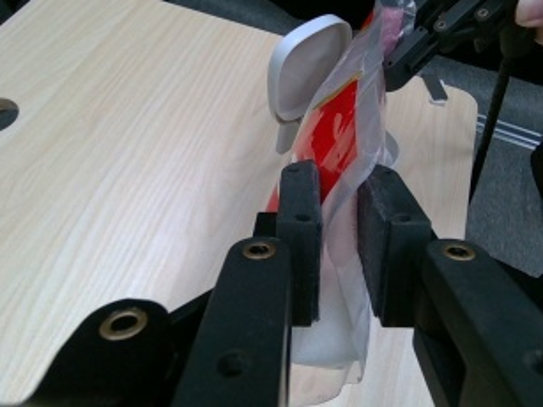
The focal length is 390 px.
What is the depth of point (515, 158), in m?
1.260
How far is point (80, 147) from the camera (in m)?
0.399
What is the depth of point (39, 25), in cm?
47.9
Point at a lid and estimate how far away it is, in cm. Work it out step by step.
Location: (306, 53)
Endpoints: (271, 109), (332, 15)
Size in pixels = sqrt((332 - 271)^2 + (109 - 15)^2) = 112 px
Physical size ≈ 7.7 cm
Distance from the camera = focal length * physical size / size in pixels = 390 * 7.7 / 112 = 26.8 cm
